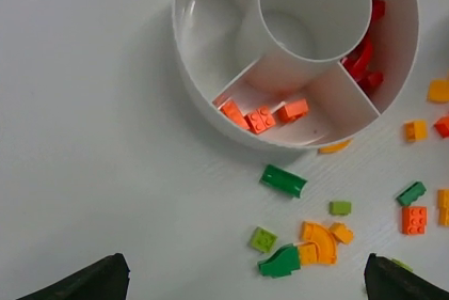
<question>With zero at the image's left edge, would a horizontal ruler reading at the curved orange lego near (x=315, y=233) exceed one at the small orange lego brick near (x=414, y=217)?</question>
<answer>No</answer>
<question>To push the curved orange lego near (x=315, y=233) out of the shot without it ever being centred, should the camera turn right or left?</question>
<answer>Left</answer>
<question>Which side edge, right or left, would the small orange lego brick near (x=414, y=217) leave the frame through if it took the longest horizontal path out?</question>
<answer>Left</answer>
